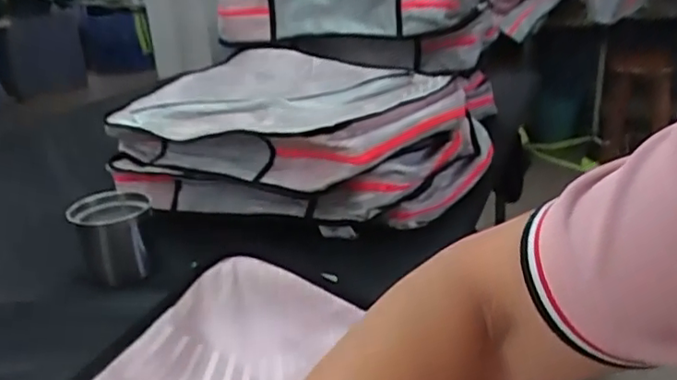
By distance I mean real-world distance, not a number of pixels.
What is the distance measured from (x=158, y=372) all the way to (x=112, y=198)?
0.395 m

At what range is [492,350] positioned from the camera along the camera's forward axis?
0.300m

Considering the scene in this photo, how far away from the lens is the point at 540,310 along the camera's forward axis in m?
0.288

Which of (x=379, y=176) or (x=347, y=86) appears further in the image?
(x=347, y=86)

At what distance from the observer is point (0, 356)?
652 millimetres

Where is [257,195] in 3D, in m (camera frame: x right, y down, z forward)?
(-0.111, 0.007, 0.856)

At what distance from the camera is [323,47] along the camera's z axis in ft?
4.160

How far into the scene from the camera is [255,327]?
0.557 meters

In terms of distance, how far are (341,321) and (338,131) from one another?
27.0 centimetres

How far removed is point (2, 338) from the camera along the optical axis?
26.71 inches

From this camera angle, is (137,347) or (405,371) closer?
(405,371)

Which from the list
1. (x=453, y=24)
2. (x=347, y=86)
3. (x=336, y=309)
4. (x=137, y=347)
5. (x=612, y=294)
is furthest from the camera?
(x=453, y=24)

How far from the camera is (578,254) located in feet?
0.900

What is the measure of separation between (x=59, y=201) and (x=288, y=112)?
1.742ft

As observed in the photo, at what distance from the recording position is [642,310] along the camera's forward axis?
27.2cm

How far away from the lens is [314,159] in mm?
807

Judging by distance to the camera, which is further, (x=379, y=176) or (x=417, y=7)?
(x=417, y=7)

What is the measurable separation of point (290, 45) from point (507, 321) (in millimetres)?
1044

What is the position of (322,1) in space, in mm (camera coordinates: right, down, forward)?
(-35, -412, 1356)

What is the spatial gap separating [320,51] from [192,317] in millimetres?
814

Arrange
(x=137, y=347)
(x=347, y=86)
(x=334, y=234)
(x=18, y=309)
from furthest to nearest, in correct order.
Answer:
(x=347, y=86) → (x=334, y=234) → (x=18, y=309) → (x=137, y=347)

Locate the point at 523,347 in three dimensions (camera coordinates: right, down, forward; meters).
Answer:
(0.091, 0.077, 0.306)

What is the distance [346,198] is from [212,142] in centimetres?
21.9
